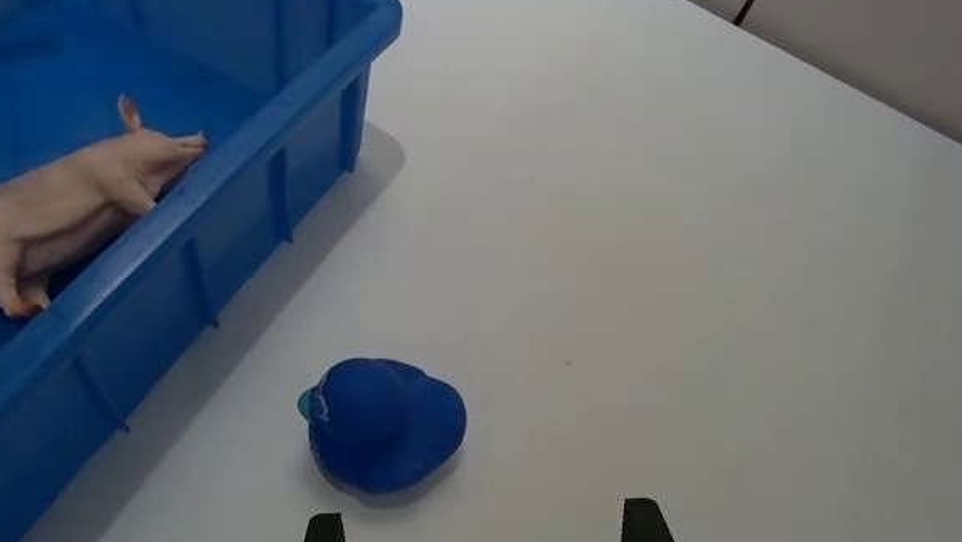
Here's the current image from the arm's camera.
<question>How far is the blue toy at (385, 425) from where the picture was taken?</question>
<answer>Looking through the camera, the blue toy at (385, 425) is about 7.8in away.</answer>
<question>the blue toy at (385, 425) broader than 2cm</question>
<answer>Yes</answer>
